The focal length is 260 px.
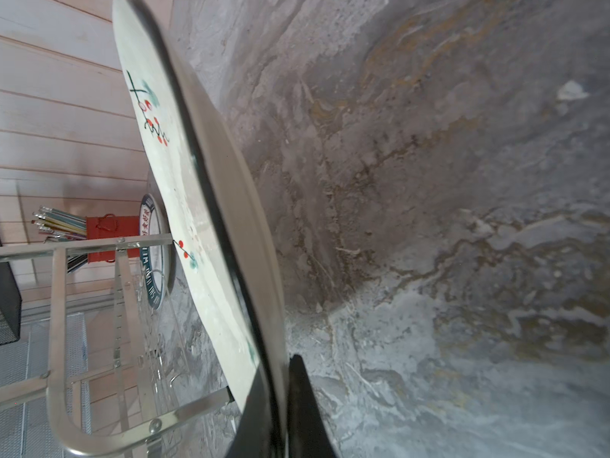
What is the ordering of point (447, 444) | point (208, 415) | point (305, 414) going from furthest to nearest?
point (208, 415) → point (447, 444) → point (305, 414)

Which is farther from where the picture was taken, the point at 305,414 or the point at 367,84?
the point at 367,84

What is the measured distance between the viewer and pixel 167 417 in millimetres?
219

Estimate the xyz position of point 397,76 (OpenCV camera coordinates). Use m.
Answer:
(0.043, -0.068, 0.127)

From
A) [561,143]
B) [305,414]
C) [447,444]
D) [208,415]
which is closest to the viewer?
[305,414]

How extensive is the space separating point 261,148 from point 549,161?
0.564ft

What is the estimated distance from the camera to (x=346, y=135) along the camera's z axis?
0.149m

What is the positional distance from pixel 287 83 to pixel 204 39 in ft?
0.592

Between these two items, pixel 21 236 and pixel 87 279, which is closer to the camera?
pixel 21 236

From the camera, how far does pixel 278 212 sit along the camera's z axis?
0.653 ft

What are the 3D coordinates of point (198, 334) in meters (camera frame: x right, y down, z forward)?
(-0.151, 0.138, 0.346)

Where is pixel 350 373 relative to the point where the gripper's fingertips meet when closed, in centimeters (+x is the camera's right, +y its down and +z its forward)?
(3.7, 3.2, 6.3)

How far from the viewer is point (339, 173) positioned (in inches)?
6.09

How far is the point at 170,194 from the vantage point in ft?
0.542

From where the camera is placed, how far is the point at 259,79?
20.7 cm

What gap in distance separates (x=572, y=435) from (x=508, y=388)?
0.017 meters

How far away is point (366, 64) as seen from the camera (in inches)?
5.41

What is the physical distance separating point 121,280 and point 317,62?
1.078 feet

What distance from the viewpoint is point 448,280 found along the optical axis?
117 mm

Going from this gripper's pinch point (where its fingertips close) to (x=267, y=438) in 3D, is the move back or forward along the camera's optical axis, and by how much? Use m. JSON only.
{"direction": "back", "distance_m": 0.038}

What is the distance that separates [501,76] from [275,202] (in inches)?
5.62

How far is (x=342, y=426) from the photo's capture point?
164 mm

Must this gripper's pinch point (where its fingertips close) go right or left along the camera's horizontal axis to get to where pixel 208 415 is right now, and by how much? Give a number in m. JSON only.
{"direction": "left", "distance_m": 0.117}

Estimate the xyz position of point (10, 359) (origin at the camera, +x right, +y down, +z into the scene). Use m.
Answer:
(-0.685, 0.286, 0.526)

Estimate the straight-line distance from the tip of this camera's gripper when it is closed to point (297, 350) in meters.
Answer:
0.103

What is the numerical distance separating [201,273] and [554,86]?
175 millimetres

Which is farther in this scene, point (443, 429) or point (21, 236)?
point (21, 236)
